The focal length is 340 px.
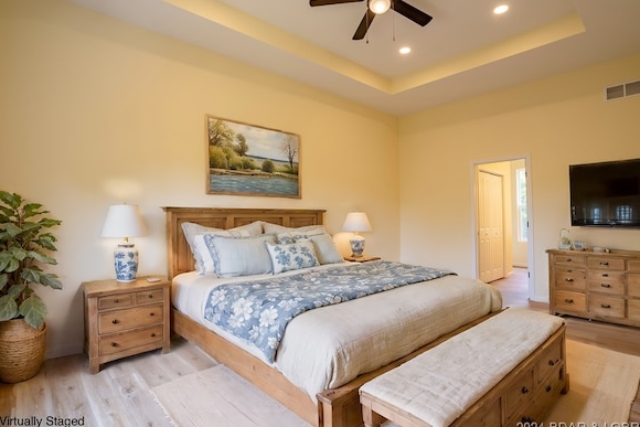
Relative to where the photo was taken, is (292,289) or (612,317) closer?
(292,289)

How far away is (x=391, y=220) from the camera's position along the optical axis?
607cm

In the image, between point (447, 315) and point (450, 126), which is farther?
point (450, 126)

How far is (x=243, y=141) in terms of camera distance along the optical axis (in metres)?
4.09

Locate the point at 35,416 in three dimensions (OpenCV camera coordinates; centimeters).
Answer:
(-173, 124, 209)

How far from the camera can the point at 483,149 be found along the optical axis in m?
5.19

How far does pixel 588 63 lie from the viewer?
4134 millimetres

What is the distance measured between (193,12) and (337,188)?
294cm

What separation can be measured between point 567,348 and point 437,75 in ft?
11.6

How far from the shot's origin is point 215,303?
2568 millimetres

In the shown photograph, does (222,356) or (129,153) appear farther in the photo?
(129,153)

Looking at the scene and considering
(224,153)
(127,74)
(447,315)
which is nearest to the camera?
(447,315)

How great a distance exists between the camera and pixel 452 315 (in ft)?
8.12

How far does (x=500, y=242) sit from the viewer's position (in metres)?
6.34

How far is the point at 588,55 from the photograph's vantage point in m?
3.93

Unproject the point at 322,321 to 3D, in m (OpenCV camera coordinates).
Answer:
(0.02, 0.60, 1.90)

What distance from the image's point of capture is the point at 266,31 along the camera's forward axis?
11.9 feet

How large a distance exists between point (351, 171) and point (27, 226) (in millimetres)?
4022

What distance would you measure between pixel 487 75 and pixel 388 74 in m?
1.32

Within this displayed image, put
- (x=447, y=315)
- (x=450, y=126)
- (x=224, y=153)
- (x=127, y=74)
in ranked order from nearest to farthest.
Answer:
(x=447, y=315) → (x=127, y=74) → (x=224, y=153) → (x=450, y=126)

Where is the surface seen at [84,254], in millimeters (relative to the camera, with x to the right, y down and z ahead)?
(-2100, 362, 3018)

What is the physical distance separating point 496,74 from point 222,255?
4.12 meters

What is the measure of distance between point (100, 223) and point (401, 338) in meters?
2.79
